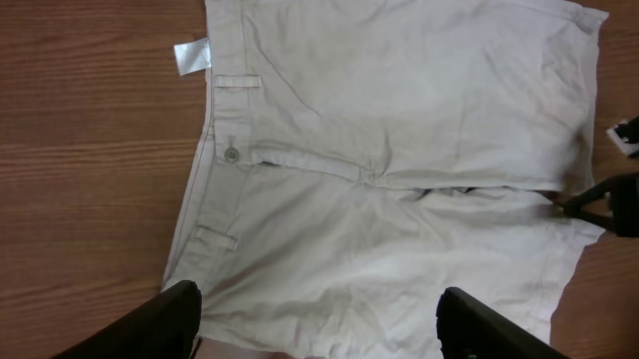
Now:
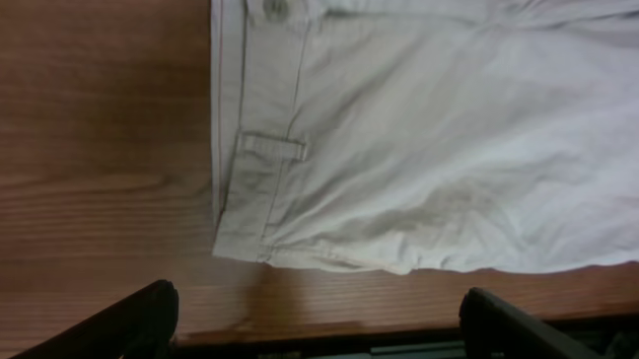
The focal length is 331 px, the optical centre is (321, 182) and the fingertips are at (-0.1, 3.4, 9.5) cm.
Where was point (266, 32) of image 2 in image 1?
[224, 167]
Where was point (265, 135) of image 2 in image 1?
[211, 229]
